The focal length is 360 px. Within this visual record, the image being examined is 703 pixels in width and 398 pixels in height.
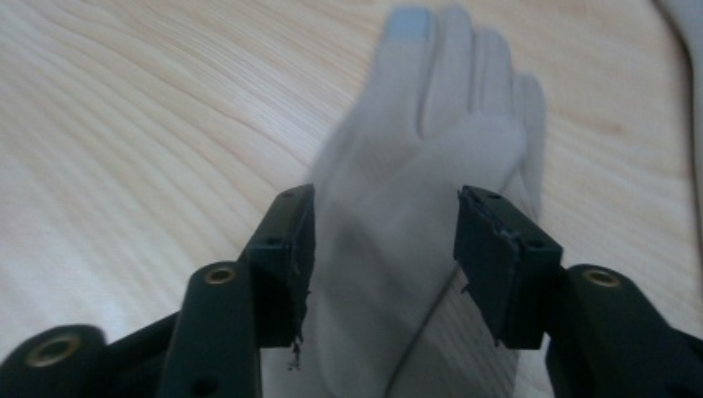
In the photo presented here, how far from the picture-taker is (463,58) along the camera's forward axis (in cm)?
16.7

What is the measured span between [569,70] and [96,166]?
0.212 metres

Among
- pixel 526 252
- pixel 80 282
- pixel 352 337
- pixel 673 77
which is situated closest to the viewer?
pixel 526 252

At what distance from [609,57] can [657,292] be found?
0.112 meters

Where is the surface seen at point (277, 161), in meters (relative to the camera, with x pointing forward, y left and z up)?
(0.147, 0.030, 0.015)

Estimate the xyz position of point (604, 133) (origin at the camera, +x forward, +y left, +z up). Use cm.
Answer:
(15.2, -10.8, 2.8)

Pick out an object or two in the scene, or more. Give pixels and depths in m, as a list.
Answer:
- beige glove [415,218]: 0.118 m

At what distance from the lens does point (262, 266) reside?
0.234 feet

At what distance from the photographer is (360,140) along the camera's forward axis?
0.143m

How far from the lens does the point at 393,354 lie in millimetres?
97

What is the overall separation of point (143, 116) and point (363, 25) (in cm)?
11.2

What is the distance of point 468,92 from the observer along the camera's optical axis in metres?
0.157

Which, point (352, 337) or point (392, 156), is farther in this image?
point (392, 156)

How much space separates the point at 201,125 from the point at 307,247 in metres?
0.095

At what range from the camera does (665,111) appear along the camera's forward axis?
0.515ft

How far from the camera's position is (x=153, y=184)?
14.3cm

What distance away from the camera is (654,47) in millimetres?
173

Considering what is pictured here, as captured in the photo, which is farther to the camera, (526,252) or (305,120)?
(305,120)
